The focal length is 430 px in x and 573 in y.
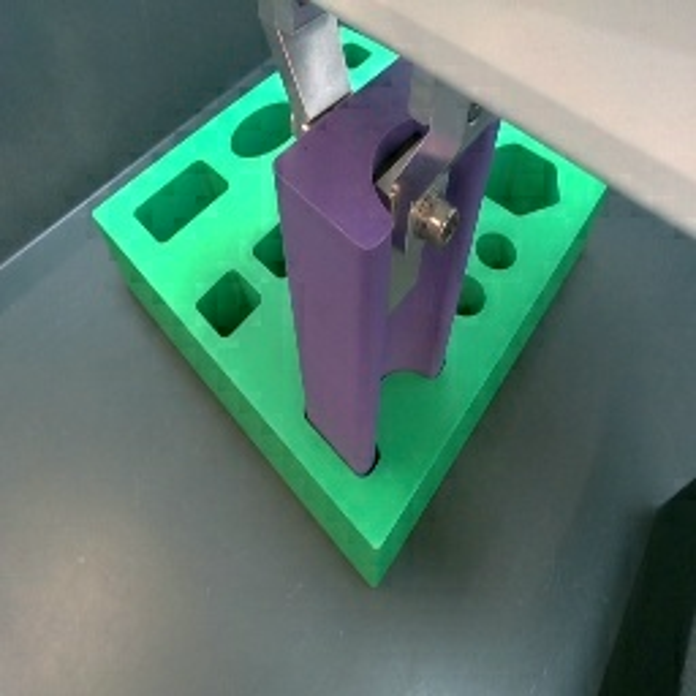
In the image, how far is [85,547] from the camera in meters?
0.218

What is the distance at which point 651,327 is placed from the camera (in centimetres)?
26.4

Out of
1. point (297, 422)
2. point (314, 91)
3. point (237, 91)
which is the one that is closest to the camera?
point (314, 91)

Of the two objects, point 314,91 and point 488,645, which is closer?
point 314,91

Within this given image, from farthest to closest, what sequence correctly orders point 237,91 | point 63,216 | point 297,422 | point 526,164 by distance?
point 237,91 → point 63,216 → point 526,164 → point 297,422

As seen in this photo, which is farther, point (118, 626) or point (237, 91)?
point (237, 91)

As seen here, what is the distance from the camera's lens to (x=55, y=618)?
0.203 meters

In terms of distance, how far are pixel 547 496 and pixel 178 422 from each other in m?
0.207

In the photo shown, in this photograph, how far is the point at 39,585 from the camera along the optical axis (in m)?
0.210

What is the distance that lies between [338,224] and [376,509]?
0.097 meters

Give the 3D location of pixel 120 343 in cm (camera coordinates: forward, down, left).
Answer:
(27.6, -0.2, 14.3)

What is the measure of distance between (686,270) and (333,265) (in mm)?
289

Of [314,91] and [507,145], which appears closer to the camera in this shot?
[314,91]

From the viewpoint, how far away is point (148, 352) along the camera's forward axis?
0.892 ft

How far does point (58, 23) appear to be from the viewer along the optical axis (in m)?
0.300

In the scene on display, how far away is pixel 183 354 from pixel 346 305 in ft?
0.564

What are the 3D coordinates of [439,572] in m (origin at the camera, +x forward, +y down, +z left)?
(0.206, 0.082, -0.048)

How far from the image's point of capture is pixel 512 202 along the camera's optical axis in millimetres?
299

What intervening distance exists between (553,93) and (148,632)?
224 millimetres

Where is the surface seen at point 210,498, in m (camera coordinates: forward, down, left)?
(0.227, 0.061, 0.069)

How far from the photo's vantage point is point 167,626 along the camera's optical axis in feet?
0.655

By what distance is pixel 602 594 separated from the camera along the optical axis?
0.650ft
